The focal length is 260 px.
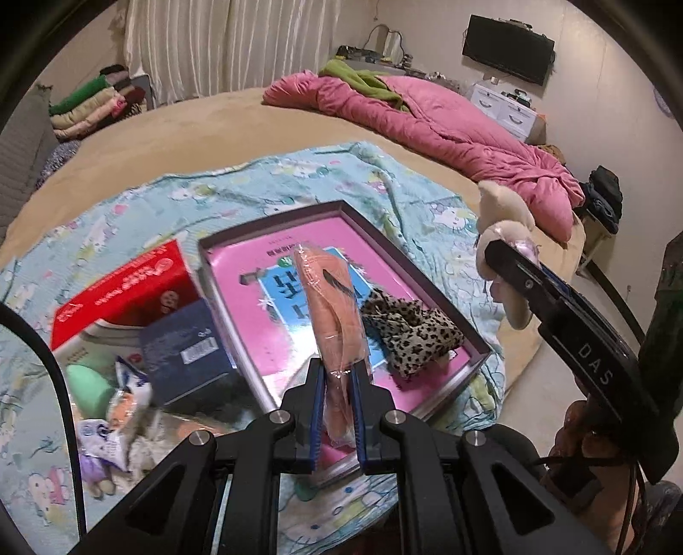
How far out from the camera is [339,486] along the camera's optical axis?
0.178 m

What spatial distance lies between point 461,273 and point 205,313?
334 millimetres

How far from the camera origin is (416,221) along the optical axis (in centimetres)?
42.1

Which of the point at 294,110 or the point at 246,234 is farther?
the point at 294,110

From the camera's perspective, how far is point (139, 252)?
1.022 feet

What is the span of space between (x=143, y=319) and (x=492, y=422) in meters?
0.371

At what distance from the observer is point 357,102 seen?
2.411ft

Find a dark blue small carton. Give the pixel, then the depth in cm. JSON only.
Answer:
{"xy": [184, 349], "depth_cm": 17.6}

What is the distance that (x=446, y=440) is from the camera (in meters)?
0.069

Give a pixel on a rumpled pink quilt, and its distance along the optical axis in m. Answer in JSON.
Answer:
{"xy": [448, 127], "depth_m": 0.650}

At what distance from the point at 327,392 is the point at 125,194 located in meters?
0.584

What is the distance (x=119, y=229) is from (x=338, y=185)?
42.9 cm

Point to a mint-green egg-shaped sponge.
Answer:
(86, 384)

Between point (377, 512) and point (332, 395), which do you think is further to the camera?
point (377, 512)

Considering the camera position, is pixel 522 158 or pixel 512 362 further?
pixel 522 158

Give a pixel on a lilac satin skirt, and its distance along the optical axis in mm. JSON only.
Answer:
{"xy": [527, 249], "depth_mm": 126}

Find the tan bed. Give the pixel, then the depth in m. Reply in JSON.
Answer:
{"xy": [170, 141], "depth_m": 0.586}

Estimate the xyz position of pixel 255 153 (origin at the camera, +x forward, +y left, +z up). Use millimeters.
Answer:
(540, 202, 352)

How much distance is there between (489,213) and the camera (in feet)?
0.492

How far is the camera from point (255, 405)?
0.223 m

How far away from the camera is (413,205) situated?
43.5cm

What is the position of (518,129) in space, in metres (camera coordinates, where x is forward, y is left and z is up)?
(1.235, -1.277, 1.205)

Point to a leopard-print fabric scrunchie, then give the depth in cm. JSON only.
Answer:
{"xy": [409, 335], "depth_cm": 24.3}
